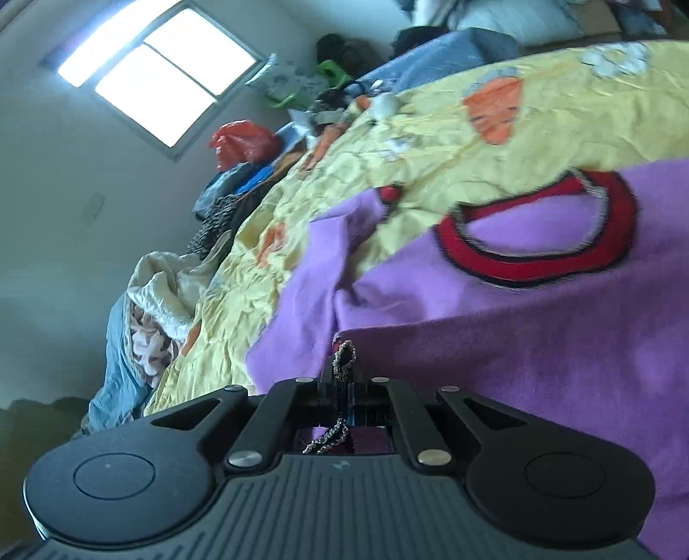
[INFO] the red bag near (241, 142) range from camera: 53 inches
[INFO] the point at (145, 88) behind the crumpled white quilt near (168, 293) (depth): 36 inches
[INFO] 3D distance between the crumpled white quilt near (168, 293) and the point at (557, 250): 31 inches
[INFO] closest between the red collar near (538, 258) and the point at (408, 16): the red collar near (538, 258)
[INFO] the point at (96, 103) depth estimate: 57 inches
